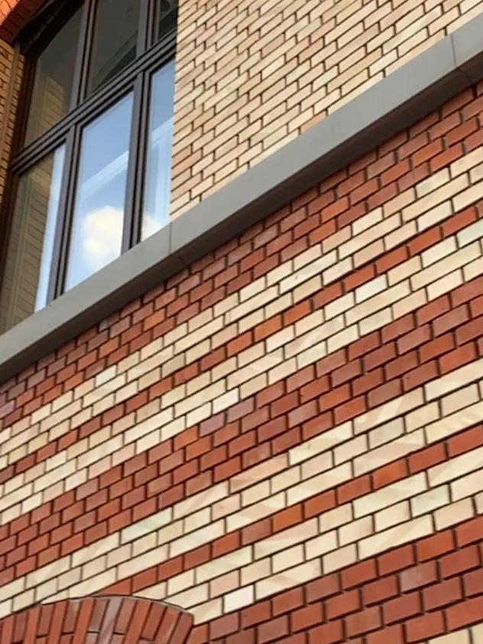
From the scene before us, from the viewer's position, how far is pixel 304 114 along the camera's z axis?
466 cm

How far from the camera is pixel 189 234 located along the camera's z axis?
4686mm

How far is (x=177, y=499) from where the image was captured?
4.04 m

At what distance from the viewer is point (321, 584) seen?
3422mm

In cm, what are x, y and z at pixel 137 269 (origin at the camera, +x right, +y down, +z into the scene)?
(-41, -21, 485)

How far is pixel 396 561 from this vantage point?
3.28m

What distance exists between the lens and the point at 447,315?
3.61 metres

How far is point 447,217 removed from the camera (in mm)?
3819

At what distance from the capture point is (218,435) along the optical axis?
406 centimetres

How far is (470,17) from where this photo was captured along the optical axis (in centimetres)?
412
